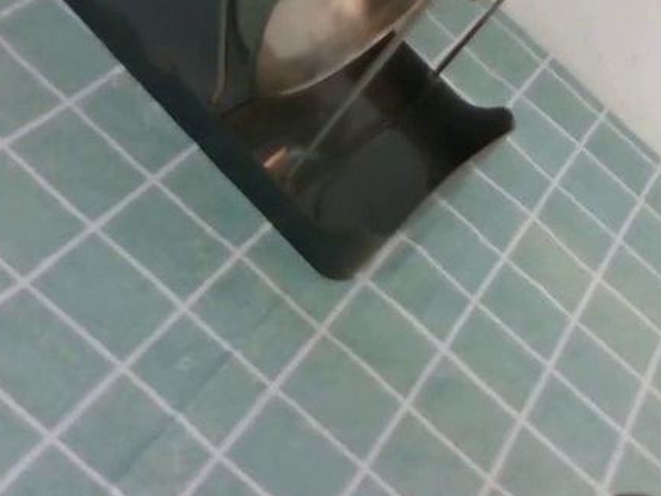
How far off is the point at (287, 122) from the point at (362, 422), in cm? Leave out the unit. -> 15
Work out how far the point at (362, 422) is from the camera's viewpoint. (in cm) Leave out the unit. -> 37
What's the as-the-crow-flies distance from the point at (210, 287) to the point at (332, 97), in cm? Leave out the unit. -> 14
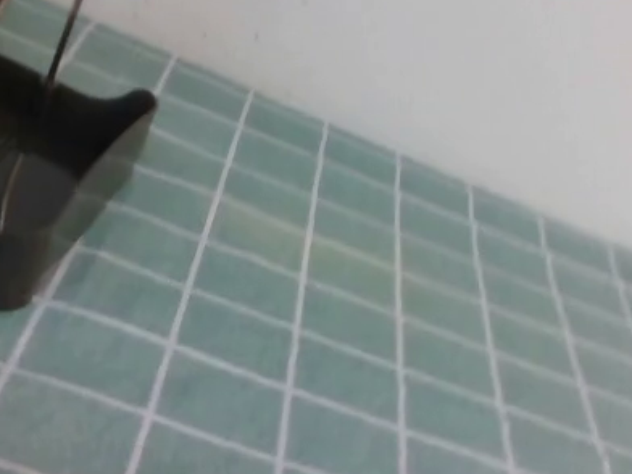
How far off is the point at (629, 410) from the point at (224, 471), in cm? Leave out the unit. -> 22
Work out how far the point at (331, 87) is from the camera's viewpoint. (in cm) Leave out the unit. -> 57
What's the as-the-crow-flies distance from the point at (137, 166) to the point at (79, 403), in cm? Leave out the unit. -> 16
